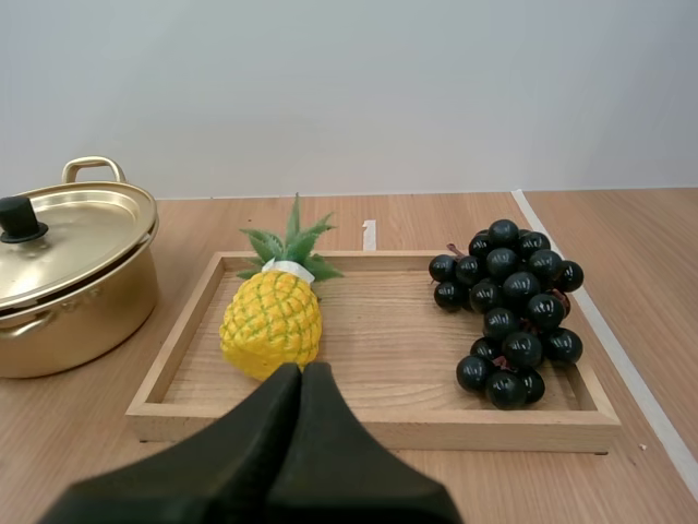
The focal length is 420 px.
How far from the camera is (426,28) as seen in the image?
38.5cm

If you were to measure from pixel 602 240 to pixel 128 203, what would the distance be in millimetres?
414

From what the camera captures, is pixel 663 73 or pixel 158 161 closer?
pixel 663 73

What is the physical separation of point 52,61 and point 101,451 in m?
0.385

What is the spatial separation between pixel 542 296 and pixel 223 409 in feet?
0.626

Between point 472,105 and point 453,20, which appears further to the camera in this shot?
point 472,105

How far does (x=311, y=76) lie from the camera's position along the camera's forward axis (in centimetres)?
41.4

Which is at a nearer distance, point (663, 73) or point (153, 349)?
point (153, 349)

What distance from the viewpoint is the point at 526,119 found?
1.415 feet

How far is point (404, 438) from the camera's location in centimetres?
22.7

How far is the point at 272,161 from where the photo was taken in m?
0.469

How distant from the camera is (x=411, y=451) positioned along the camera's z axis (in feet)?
0.755

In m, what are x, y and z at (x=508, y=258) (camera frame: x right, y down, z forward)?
(0.101, -0.005, 0.271)

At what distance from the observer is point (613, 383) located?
0.261 meters

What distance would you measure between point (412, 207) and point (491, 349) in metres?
0.230

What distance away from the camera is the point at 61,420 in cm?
25.7

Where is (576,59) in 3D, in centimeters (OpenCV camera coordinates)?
(21.2, -19.6, 39.6)

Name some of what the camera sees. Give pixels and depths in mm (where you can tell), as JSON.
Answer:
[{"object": "shallow rectangular wooden tray", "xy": [371, 429]}, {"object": "yellow pineapple", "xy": [271, 323], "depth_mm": 228}]
